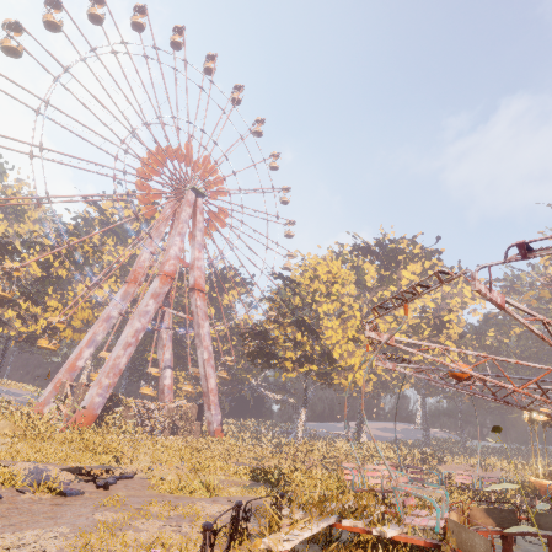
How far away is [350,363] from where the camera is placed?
34.3 metres

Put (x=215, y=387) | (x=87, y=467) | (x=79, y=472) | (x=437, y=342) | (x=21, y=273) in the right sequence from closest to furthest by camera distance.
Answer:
(x=79, y=472)
(x=87, y=467)
(x=21, y=273)
(x=215, y=387)
(x=437, y=342)

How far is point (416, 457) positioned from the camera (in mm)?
39744

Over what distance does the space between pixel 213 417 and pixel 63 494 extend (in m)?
31.0

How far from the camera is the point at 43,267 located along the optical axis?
42371 millimetres

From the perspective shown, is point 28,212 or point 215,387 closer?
point 215,387

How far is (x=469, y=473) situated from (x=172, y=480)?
33.6 ft

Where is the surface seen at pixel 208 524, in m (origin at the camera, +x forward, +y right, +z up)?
(5.15, -0.91, -3.34)

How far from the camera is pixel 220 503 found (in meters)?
10.4

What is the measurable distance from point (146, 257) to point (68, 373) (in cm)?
1444

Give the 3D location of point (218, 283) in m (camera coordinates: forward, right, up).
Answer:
(71.38, -10.51, -1.53)

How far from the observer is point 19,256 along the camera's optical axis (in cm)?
4165

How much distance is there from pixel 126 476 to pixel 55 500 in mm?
4733

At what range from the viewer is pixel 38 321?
37.4 metres

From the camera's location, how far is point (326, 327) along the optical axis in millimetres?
33913

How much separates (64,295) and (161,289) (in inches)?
1302

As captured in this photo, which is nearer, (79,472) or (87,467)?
(79,472)

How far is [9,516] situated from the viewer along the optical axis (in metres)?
7.99

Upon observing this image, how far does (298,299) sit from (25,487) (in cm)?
2924

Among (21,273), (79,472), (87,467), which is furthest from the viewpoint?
(21,273)

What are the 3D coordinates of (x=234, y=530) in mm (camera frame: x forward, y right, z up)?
(6695, -729, -4447)

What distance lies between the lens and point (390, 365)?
8.58 m

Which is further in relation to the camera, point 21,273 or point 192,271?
point 192,271
